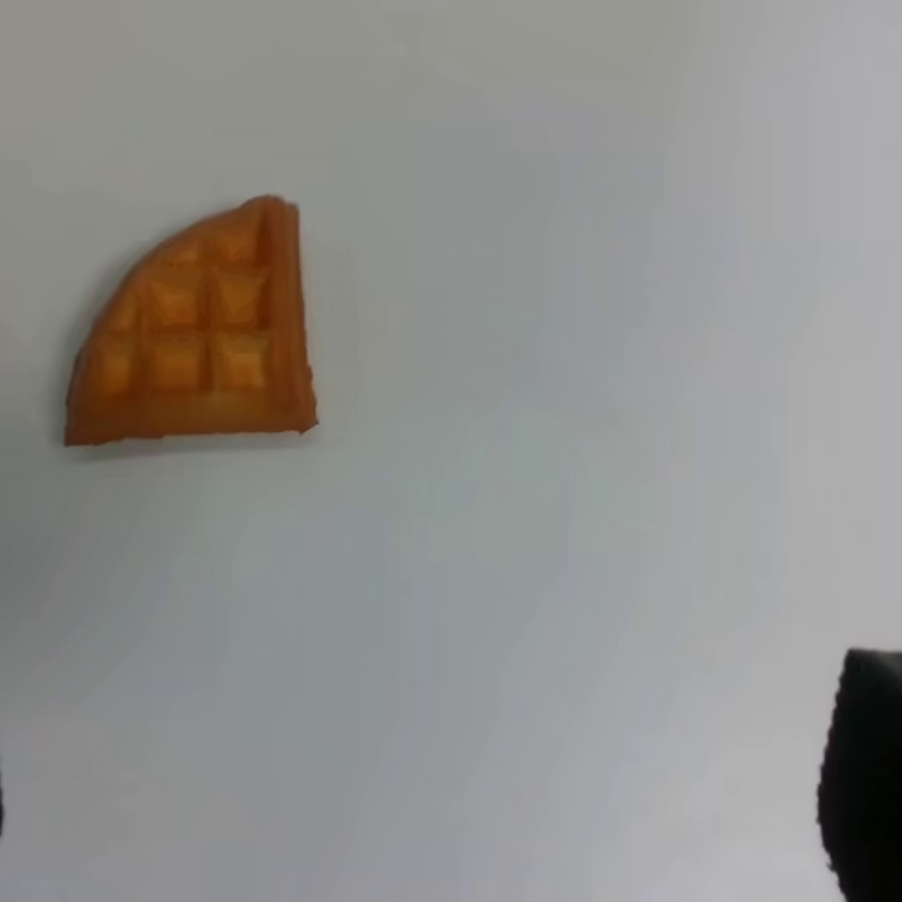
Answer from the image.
Query: Does the waffle slice fit in 150 mm of space side to side? Answer in JSON.
Result: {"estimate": true}
